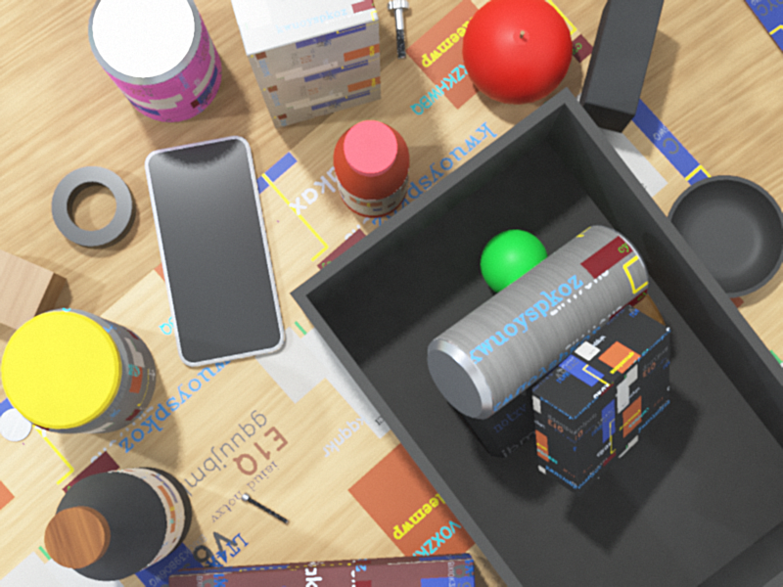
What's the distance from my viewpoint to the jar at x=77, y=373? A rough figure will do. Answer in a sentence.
The z-distance from the camera to the jar at x=77, y=373 is 90 centimetres.
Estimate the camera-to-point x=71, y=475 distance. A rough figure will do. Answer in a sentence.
Seen from the camera, point x=71, y=475 lies at a depth of 103 centimetres.
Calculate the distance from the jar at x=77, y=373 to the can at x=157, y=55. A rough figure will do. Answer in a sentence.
The actual distance between the jar at x=77, y=373 and the can at x=157, y=55 is close to 19 centimetres.
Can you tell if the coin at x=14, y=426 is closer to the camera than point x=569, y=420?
No
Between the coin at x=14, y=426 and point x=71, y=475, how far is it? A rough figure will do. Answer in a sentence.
Between point x=71, y=475 and the coin at x=14, y=426, the distance is 5 centimetres.
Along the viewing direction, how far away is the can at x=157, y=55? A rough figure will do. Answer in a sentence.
Along the camera's viewing axis, the can at x=157, y=55 is 93 centimetres out.
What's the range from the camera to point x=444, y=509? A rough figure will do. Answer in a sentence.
Along the camera's viewing axis, point x=444, y=509 is 103 centimetres out.
